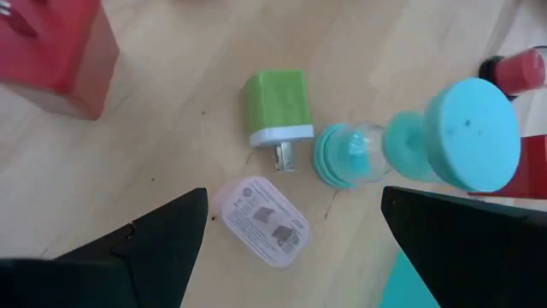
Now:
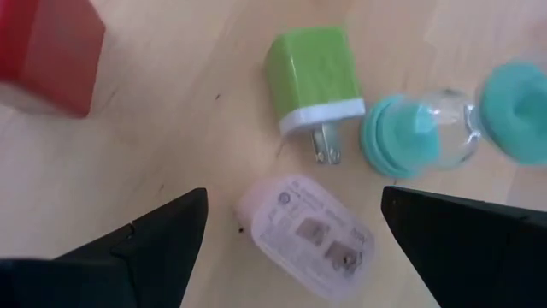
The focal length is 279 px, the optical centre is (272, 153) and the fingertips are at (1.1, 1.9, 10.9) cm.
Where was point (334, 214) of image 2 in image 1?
[281, 206]
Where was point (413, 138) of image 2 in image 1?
[349, 157]
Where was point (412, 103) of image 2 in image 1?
[349, 132]
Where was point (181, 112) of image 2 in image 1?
[173, 122]
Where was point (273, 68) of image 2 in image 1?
[248, 96]
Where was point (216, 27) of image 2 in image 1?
[206, 59]
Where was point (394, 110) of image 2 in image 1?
[337, 136]
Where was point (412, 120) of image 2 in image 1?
[348, 144]
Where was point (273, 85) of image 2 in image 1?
[247, 107]
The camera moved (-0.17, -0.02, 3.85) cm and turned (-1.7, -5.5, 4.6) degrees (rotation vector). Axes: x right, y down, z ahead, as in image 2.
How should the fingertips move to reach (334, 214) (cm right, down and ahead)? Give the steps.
Same point in image 1: (281, 206)
Lens distortion: small
With the camera's turn undone = (281, 206) rotated by (1.7, 5.5, -4.6) degrees = (312, 196)
Shift in x = 312 - 334 = -22 px
Pixels from centre = 312 - 272 = 40 px
Depth = (focal length * move right - pixels from centre * move ahead) / shift = (279 * (-0.17) - 40 * 3.85) / (-22) = (-47.43 - 154) / (-22) = -201.43 / (-22) = 9.2 cm
Right of the camera = (x - centre x) * depth / focal length = (334 - 272) * 9.2 / 279 = 2.0 cm
Down from the camera = (y - centre y) * depth / focal length = (214 - 153) * 9.2 / 279 = 2.0 cm
From the fingertips = (right, down, depth) - fingertips = (2.0, 2.0, 9.2) - (1.1, 1.9, 10.9) = (0.9, 0.1, -1.7) cm
Between the fingers? yes
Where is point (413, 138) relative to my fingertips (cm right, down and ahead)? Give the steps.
Same point in image 1: (349, 157)
Lens distortion: small
With the camera's turn undone = (349, 157) rotated by (1.7, 5.5, -4.6) degrees = (378, 141)
Shift in x = 378 - 413 = -35 px
Pixels from centre = 378 - 272 = 106 px
Depth = (focal length * move right - pixels from centre * move ahead) / shift = (279 * (-0.17) - 106 * 3.85) / (-35) = (-47.43 - 408.1) / (-35) = -455.53 / (-35) = 13.0 cm
Right of the camera = (x - centre x) * depth / focal length = (413 - 272) * 13.0 / 279 = 6.6 cm
Down from the camera = (y - centre y) * depth / focal length = (138 - 153) * 13.0 / 279 = -0.7 cm
From the fingertips = (right, down, depth) - fingertips = (6.6, -0.7, 13.0) - (1.1, 1.9, 10.9) = (5.5, -2.6, 2.1) cm
Between the fingers? no
